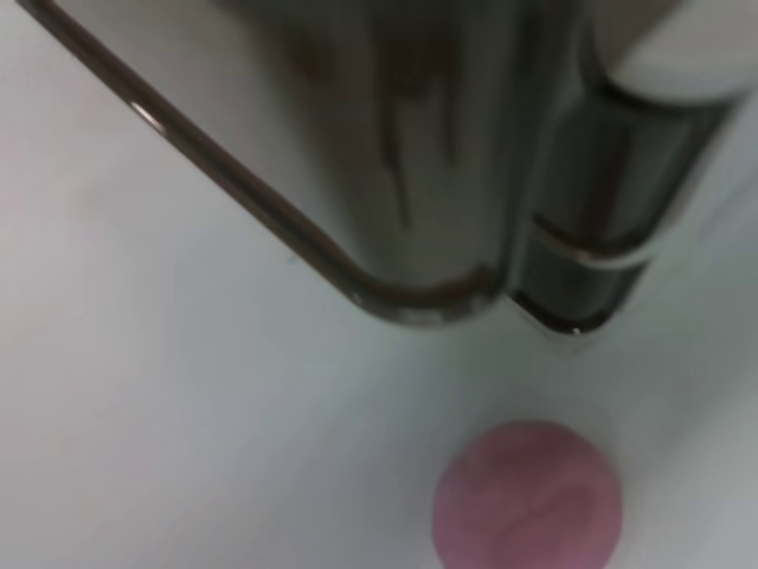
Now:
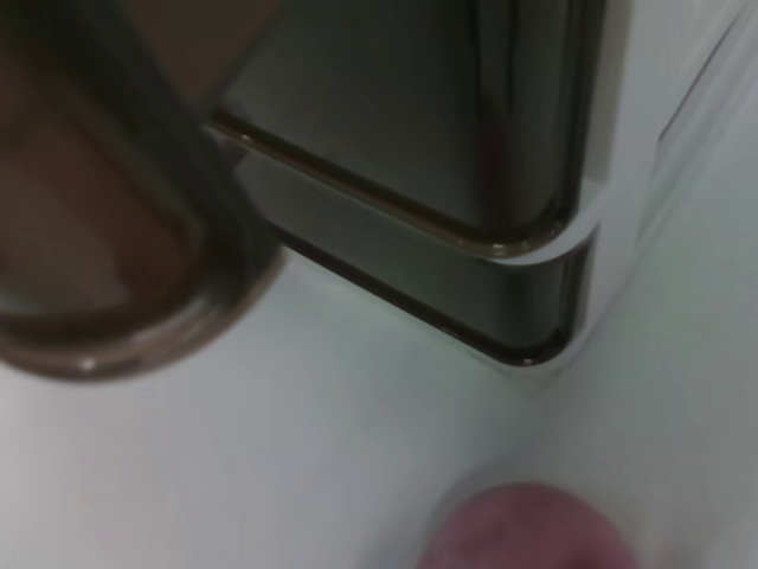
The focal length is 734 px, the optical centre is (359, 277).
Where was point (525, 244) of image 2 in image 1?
[602, 255]
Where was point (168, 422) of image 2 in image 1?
[267, 316]
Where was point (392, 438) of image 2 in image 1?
[445, 366]
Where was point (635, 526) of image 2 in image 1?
[623, 472]
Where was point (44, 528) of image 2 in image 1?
[157, 378]
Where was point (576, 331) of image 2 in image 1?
[614, 314]
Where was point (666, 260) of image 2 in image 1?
[700, 270]
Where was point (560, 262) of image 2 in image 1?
[620, 271]
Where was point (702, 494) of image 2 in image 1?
[682, 459]
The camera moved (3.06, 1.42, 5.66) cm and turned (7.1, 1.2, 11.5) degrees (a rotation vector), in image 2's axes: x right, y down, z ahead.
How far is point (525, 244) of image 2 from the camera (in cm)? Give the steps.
In image 1: (602, 255)
Lens distortion: small
Without the rotation = (602, 255) rotated by (-7.1, -1.2, -11.5) degrees = (585, 299)
Parallax in x = 585 − 525 = 60 px
Pixels from centre = 585 − 359 = 226 px
Depth = (focal length × move right − pixels from centre × move ahead) ÷ parallax = (734 × 3.06 − 226 × 5.66) ÷ 60 = (2246.04 − 1279.16) ÷ 60 = 966.88 ÷ 60 = 16.1 cm
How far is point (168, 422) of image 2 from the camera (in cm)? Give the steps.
In image 1: (267, 316)
Lens distortion: small
Without the rotation = (267, 316) rotated by (-7.1, -1.2, -11.5) degrees = (269, 428)
Parallax in x = 269 − 168 = 101 px
Pixels from centre = 269 − 359 = -90 px
Depth = (focal length × move right − pixels from centre × move ahead) ÷ parallax = (734 × 3.06 − (-90) × 5.66) ÷ 101 = (2246.04 − (-509.4)) ÷ 101 = 2755.44 ÷ 101 = 27.3 cm
